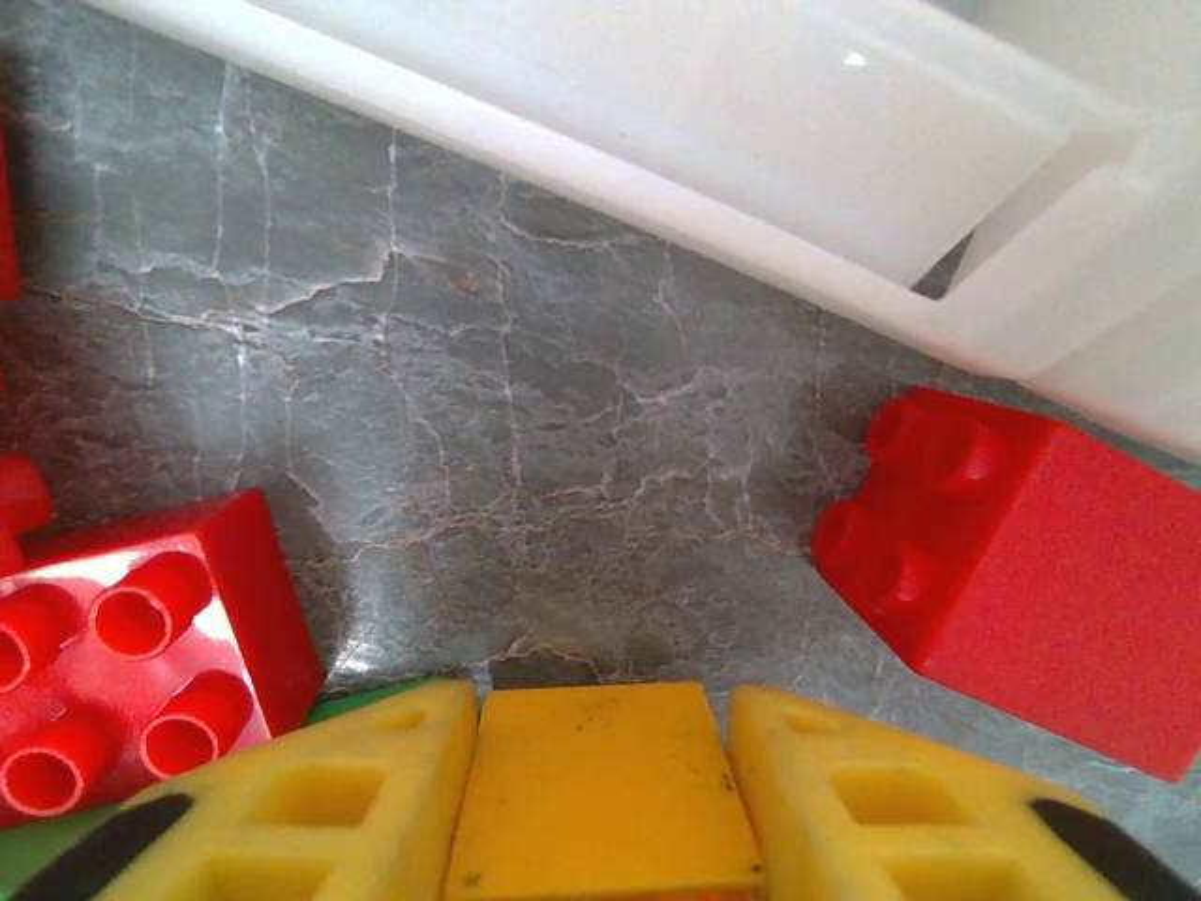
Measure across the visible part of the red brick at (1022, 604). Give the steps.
Actual span ~ 3.1 cm
Opposite edges: (981, 699), (1094, 439)
Span in pixels = sqrt((1094 - 981)**2 + (699 - 439)**2) = 283 px
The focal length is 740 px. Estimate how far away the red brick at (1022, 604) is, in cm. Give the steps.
Distance = focal length * actual span / span in pixels = 740 * 3.1 / 283 = 8.1 cm
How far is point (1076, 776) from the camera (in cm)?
12.3
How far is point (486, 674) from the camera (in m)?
0.111
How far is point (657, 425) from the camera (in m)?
0.105
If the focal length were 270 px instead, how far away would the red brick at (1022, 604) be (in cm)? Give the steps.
Distance = focal length * actual span / span in pixels = 270 * 3.1 / 283 = 3.0 cm
